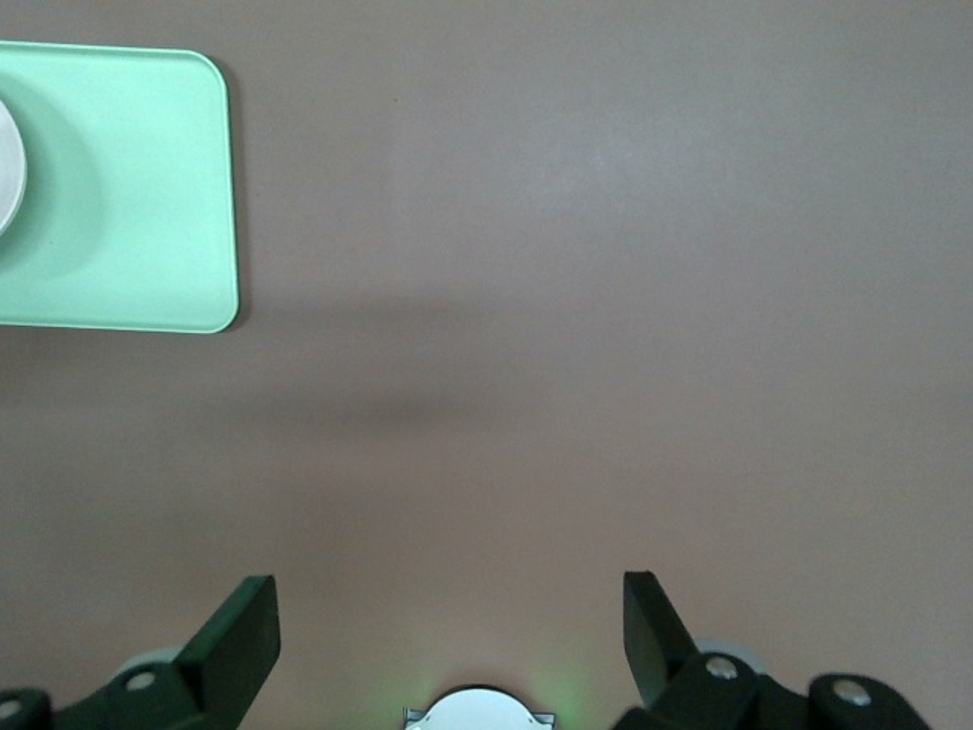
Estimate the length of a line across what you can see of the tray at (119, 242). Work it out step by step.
Real size: about 26.8 cm
Edges: (119, 47), (119, 327)
Apparent size = 327 - 47 = 280 px
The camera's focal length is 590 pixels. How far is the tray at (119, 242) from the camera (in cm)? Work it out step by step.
Distance from the camera = focal length * real size / apparent size = 590 * 26.8 / 280 = 56.5 cm
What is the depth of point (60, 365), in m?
0.622
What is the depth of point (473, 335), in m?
0.602
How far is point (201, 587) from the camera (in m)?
0.681
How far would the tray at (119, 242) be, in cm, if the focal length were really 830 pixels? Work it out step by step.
Distance from the camera = focal length * real size / apparent size = 830 * 26.8 / 280 = 79.4 cm
